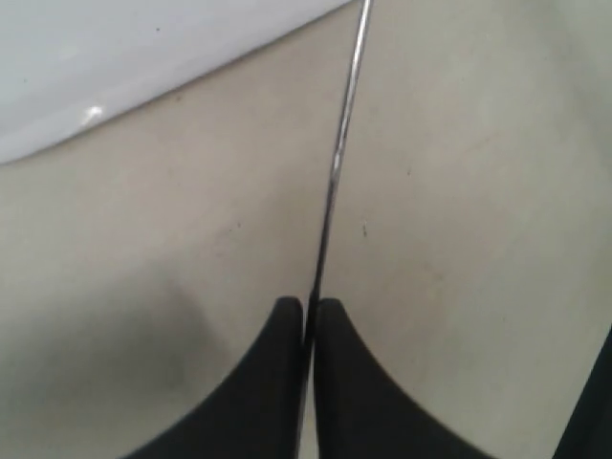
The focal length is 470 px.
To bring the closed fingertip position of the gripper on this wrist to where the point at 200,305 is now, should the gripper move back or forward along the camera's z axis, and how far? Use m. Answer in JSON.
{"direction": "forward", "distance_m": 0.024}

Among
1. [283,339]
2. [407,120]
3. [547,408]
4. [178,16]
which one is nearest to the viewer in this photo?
[283,339]

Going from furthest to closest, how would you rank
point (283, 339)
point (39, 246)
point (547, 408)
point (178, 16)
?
1. point (547, 408)
2. point (178, 16)
3. point (39, 246)
4. point (283, 339)

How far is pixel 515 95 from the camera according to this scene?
0.256 meters

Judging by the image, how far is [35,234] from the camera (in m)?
0.121

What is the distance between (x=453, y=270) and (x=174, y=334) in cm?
12.7

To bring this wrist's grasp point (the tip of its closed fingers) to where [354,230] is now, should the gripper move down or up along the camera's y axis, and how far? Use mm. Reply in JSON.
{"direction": "up", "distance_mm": 23}

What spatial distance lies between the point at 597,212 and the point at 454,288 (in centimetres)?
14.5

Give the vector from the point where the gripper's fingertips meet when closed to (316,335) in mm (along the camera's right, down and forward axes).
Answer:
(1, -6, -22)

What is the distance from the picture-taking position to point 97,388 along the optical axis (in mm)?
125

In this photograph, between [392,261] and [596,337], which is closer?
[392,261]

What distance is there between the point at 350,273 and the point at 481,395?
91mm

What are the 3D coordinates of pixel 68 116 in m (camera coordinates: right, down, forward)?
(-0.062, -0.024, 0.124)

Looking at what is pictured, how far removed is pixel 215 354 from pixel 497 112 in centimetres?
18.7

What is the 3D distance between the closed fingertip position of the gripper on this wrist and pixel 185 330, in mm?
42

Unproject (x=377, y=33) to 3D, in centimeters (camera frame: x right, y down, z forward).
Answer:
(3.1, -7.4, 20.1)

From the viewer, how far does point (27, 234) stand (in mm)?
120

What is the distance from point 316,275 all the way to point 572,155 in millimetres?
201

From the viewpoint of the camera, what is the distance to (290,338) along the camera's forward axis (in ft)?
0.310

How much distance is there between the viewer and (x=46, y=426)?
11.7 cm

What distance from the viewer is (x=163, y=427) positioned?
0.133m

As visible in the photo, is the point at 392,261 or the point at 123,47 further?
the point at 392,261

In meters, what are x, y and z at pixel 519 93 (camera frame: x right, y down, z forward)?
(0.117, -0.063, 0.259)

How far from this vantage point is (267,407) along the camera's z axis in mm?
71

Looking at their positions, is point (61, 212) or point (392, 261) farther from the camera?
point (392, 261)

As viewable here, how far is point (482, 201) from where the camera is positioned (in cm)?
22.8

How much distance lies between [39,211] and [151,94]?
0.046 metres
